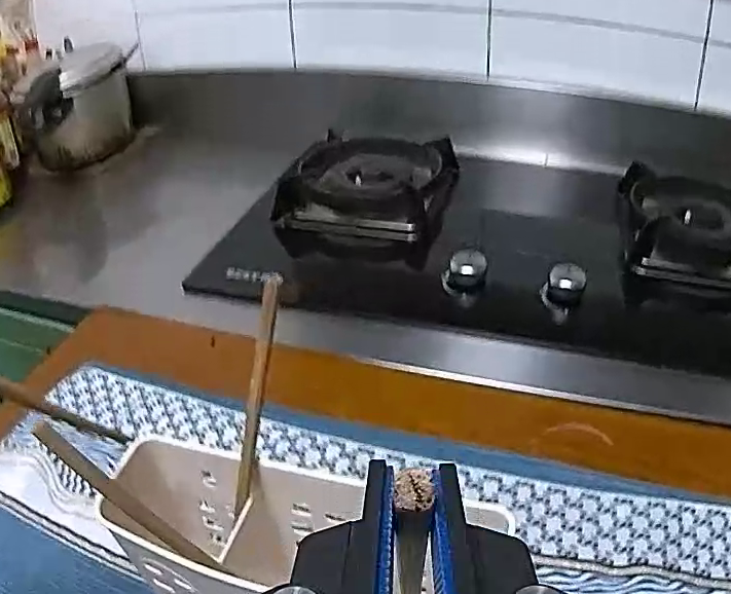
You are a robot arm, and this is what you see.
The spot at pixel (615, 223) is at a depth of 79 cm.
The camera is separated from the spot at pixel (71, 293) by 73 cm.
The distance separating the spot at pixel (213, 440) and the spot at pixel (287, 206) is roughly 39 cm.
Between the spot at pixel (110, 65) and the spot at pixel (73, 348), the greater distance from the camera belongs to the spot at pixel (110, 65).
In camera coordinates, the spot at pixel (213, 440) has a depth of 49 cm.
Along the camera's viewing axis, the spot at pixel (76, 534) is 42 cm out.
